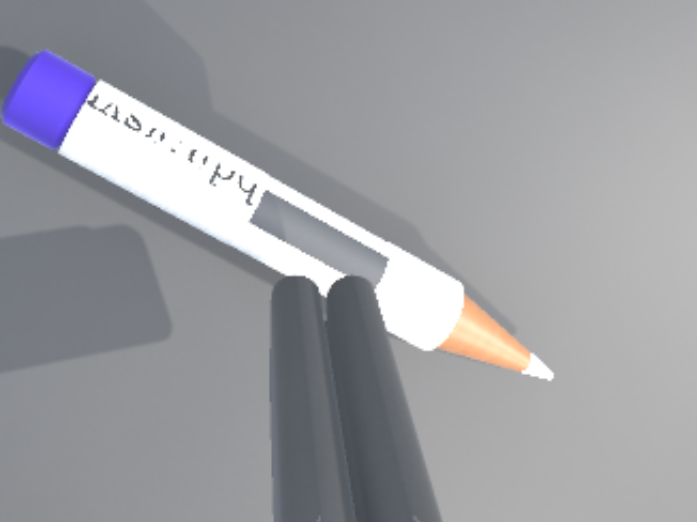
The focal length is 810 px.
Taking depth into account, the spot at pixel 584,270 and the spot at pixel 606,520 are 4.8 cm apart.
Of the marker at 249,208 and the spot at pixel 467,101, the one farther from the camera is the spot at pixel 467,101.
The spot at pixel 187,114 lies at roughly 13.1 cm from the camera.
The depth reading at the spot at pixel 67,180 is 12.7 cm.
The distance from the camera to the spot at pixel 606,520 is 16.4 cm.
